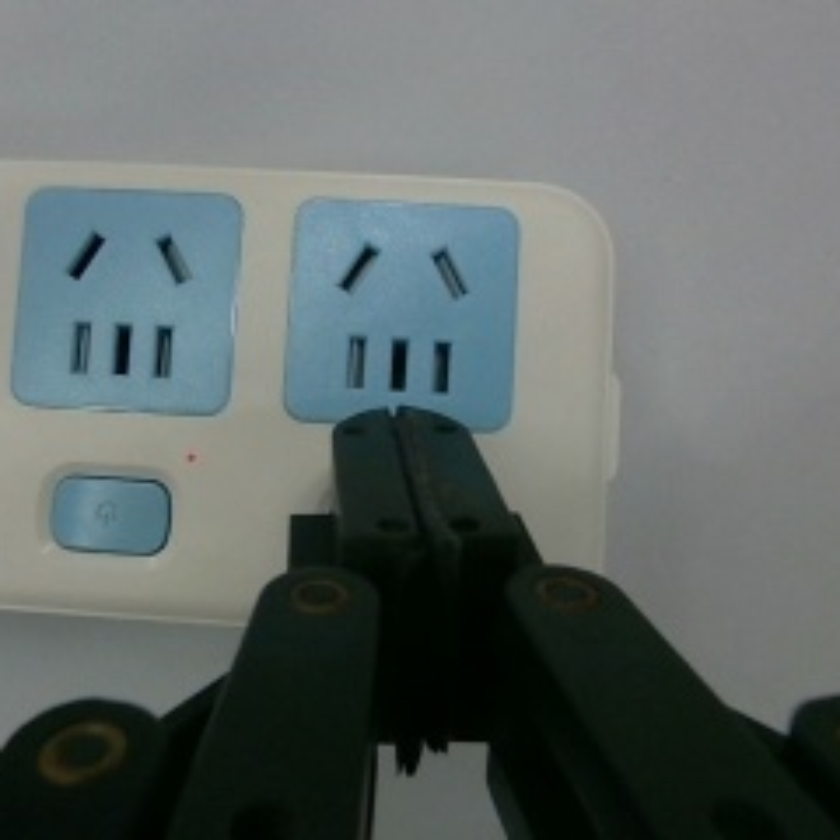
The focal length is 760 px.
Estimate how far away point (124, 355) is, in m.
0.116
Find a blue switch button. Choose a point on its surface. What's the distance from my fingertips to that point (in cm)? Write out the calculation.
Where the fingertips would meet: at (401, 464), depth ~ 11.2 cm
Blue switch button: at (113, 512), depth ~ 11.5 cm
Ahead = object depth - fingertip depth = 11.5 - 11.2 = 0.3 cm
Right of the fingertips ~ -4.3 cm
Down from the fingertips ~ 0.8 cm
Distance = sqrt(ahead**2 + right**2 + down**2) = sqrt(0.3**2 + (-4.3)**2 + 0.8**2) = 4.4 cm
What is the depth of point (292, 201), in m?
0.117
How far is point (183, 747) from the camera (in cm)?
6.2
